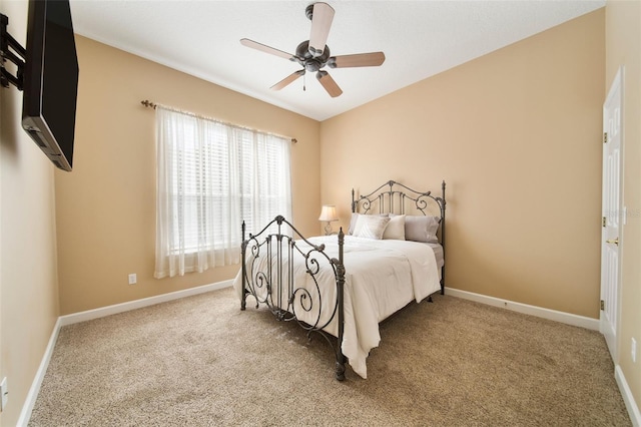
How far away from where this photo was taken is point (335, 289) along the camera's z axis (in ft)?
6.05

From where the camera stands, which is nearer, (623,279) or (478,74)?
(623,279)

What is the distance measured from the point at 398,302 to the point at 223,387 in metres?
1.47

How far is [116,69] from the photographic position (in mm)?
2791

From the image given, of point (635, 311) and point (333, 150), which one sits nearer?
point (635, 311)

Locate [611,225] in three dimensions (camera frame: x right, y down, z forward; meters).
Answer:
(2.36, 0.09, 2.03)

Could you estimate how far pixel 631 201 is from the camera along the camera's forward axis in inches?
58.4

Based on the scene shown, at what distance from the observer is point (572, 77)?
95.7 inches

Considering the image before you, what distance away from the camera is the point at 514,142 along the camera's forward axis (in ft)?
9.09

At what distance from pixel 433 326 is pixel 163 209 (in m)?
3.28

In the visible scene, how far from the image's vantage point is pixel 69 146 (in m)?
1.62

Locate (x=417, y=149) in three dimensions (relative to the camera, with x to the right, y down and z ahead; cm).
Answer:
(140, -92, 362)

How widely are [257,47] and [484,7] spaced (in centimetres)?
210

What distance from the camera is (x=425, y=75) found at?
3453mm

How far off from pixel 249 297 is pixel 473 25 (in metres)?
3.91

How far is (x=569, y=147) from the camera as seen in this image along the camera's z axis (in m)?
2.45

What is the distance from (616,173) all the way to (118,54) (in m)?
4.85

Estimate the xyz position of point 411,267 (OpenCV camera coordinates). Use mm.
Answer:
(887, 524, 2443)

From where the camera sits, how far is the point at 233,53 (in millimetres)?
2949

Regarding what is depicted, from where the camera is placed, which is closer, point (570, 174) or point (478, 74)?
point (570, 174)

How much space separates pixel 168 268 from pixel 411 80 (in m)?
4.13

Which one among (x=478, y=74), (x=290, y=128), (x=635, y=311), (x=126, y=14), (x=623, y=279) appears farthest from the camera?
(x=290, y=128)

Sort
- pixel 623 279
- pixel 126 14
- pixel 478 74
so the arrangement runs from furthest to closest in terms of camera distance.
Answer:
pixel 478 74 > pixel 126 14 > pixel 623 279
